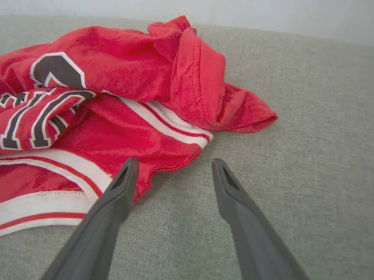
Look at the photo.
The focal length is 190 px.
camera-to-spot at <330, 123> distance (centimeters) = 17
larger camera distance the spot at <117, 214> or the red hem at <169, 155> = red hem at <169, 155>
estimated depth of the spot at <259, 22> (centimeters) = 36
viewer distance to the spot at <153, 152> (centimeters) = 13
closest to lens, the spot at <194, 15> or the spot at <139, 118> = spot at <139, 118>
lens-to-spot at <343, 238> distance (centimeters) = 12
straight-line distance the spot at <259, 22> to the red hem at <169, 155> (centimeters) = 36
